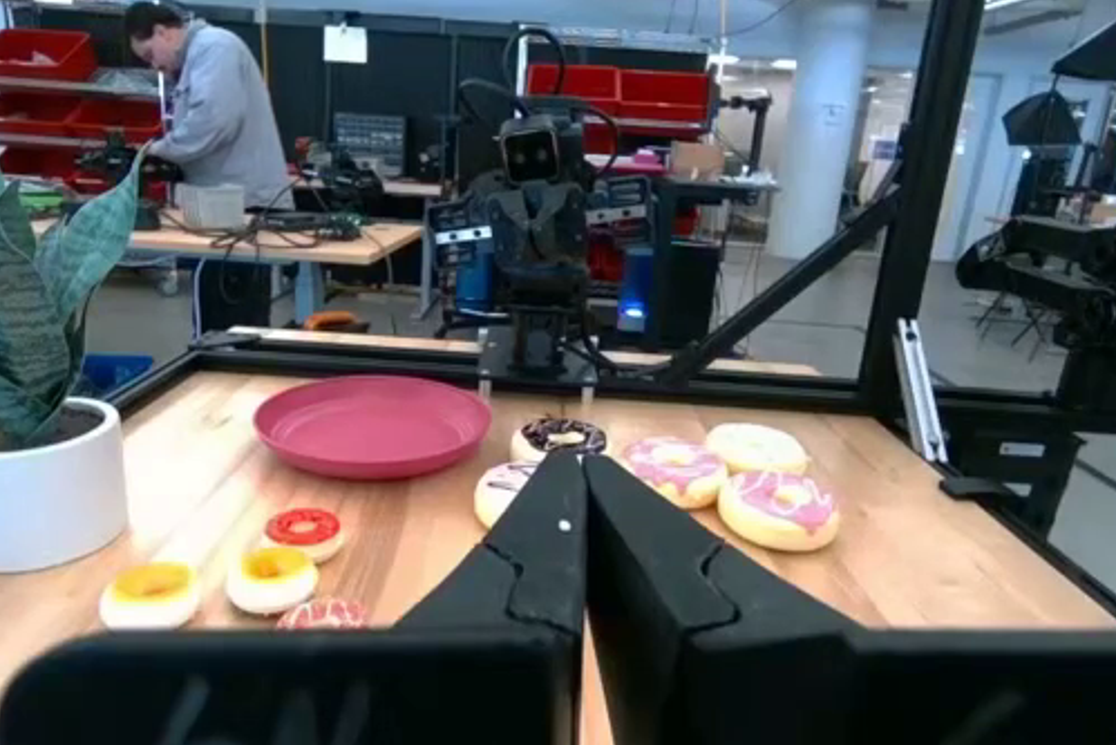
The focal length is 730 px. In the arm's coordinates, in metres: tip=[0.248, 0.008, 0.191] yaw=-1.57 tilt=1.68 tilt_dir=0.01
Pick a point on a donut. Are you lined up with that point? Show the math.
Donut: at (774, 506)
Where the gripper would land if lowered straight down: below the image
Error right in the image ≈ 0.176 m
Error up in the image ≈ 0.357 m
Image right, in the arm's axes = (cos(yaw), sin(yaw)) = (cos(-1.57), sin(-1.57)) = (0.001, -1.000)
Image up, in the arm's axes = (-sin(yaw), cos(yaw)) = (1.000, 0.001)
Move = error right × image right + error up × image up = 0.176 × (0.001, -1.000) + 0.357 × (1.000, 0.001) = (0.357, -0.176) m
Target = tip + move = (0.248, 0.008) + (0.357, -0.176) = (0.605, -0.168) m
Length of the move = √(0.357² + (-0.176)²) = 0.398 m
Lined up (within 0.02 m)? 0.398 ≥ 0.02, so no
